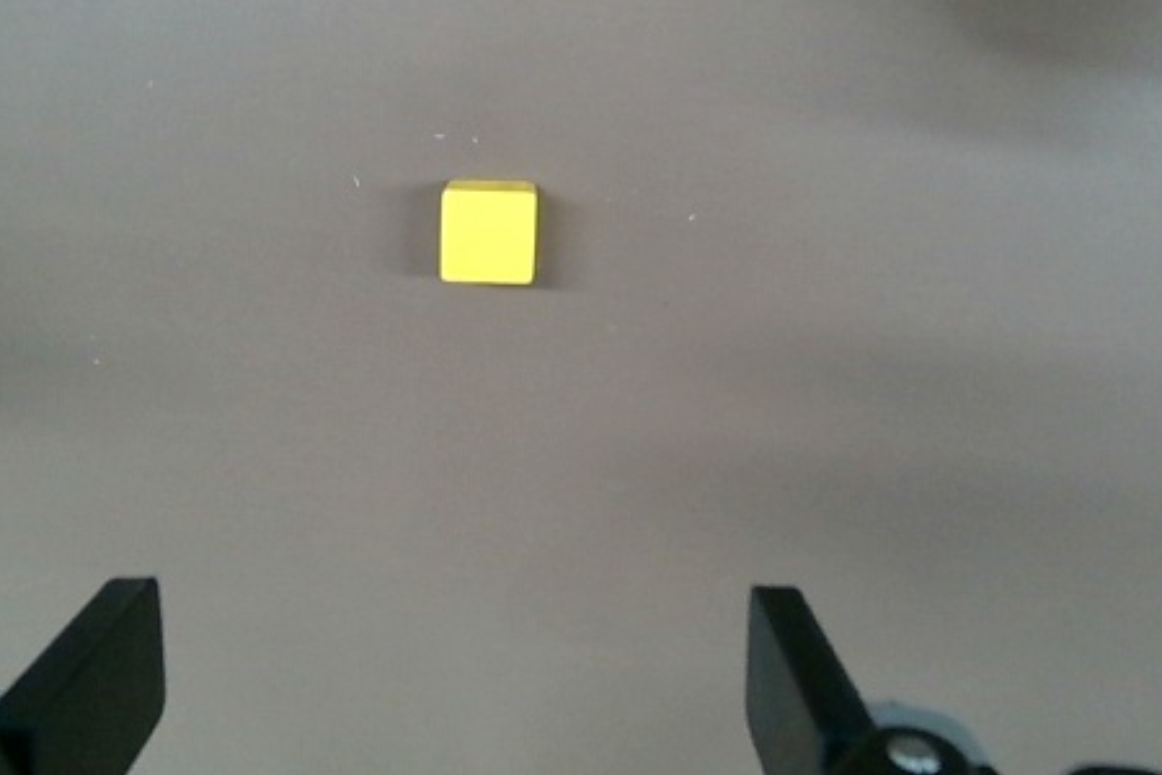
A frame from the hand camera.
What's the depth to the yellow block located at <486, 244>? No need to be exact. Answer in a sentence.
In this image, the depth of the yellow block located at <486, 244> is roughly 53 centimetres.
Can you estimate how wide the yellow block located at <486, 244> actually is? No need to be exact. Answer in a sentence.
The physical width of the yellow block located at <486, 244> comes out to 5 centimetres.
